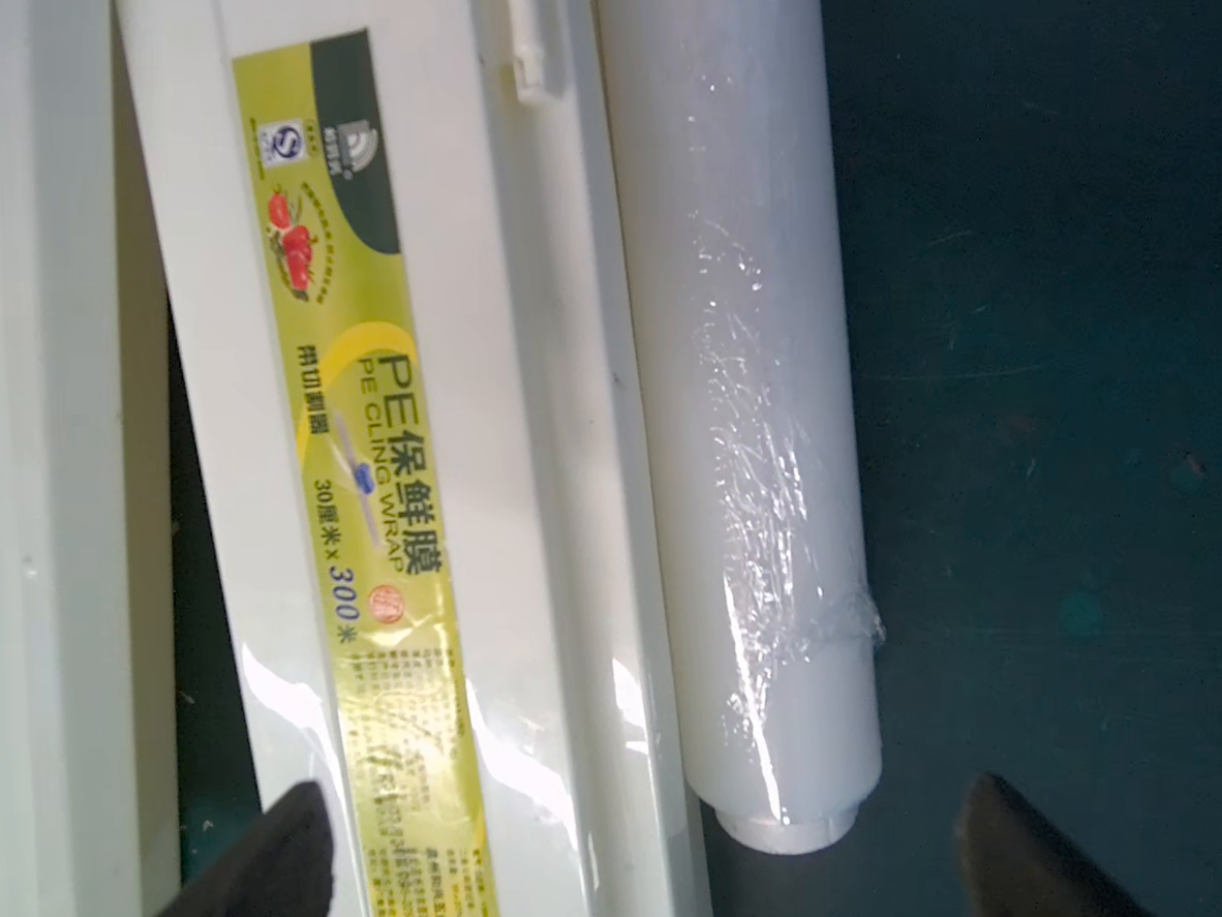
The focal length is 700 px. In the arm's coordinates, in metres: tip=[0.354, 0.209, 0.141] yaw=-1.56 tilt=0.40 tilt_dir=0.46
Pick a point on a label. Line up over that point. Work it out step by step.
Label: at (314, 147)
Going straight down, the gripper lands at: (689, 631)
Offset right in the image ≈ -0.073 m
Offset up in the image ≈ 0.101 m
Image right, in the arm's axes = (cos(yaw), sin(yaw)) = (cos(-1.56), sin(-1.56)) = (0.011, -1.000)
Image up, in the arm's axes = (-sin(yaw), cos(yaw)) = (1.000, 0.011)
Move = offset right * image right + offset up * image up = -0.073 * (0.011, -1.000) + 0.101 * (1.000, 0.011) = (0.100, 0.074) m
Target = tip + move = (0.354, 0.209) + (0.100, 0.074) = (0.454, 0.283) m
Length of the move = sqrt(0.100^2 + 0.074^2) = 0.124 m
Already lined up (within 0.02 m)? 0.124 >= 0.02, so no
